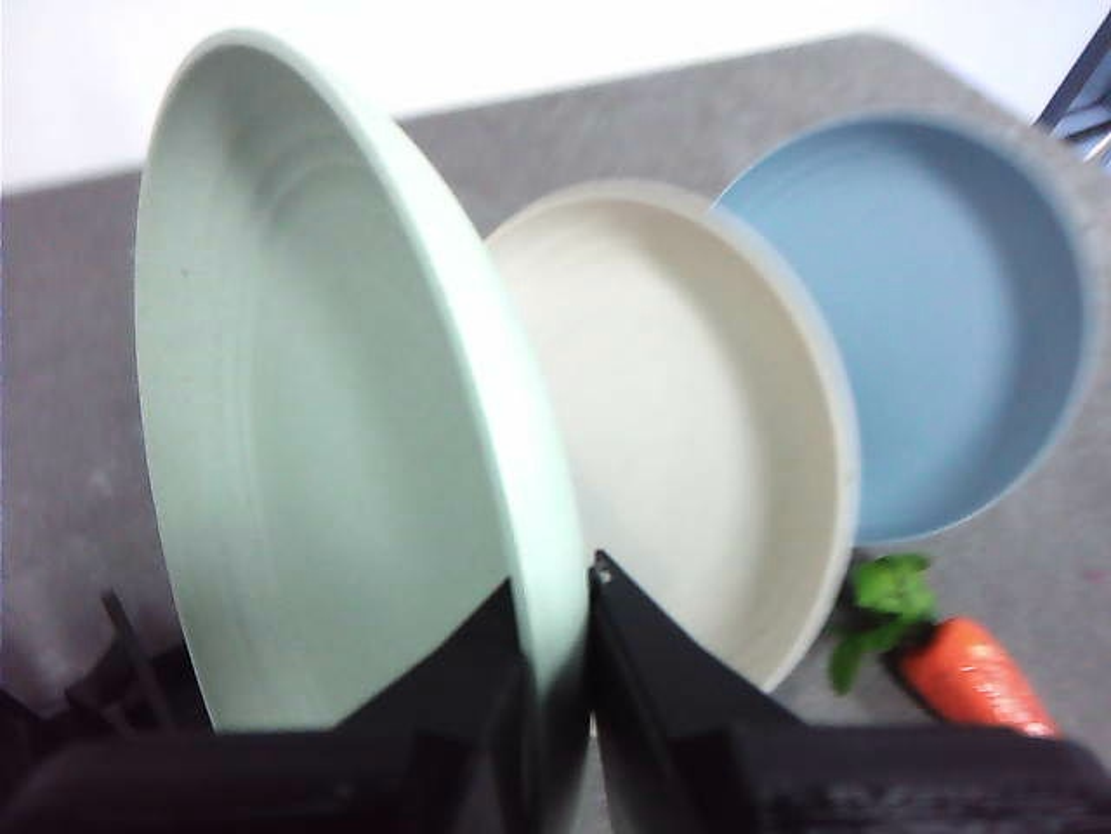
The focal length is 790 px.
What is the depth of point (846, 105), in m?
0.766
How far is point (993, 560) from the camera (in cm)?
44.0
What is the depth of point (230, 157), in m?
0.177
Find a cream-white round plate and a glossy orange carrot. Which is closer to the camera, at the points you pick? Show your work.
Cream-white round plate: at (691, 364), depth ~ 28.7 cm
Glossy orange carrot: at (962, 673), depth ~ 34.6 cm
Comparison: 28.7 < 34.6
Closer: cream-white round plate
